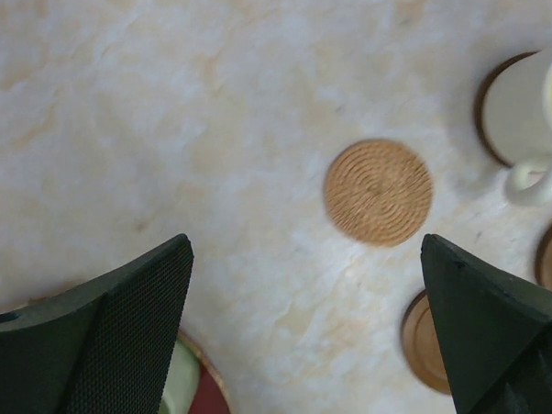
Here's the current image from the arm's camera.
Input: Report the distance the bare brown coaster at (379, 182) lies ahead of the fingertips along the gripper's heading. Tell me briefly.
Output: Looks like 16.2 centimeters.
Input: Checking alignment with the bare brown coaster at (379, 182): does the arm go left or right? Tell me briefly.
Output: Looks like right.
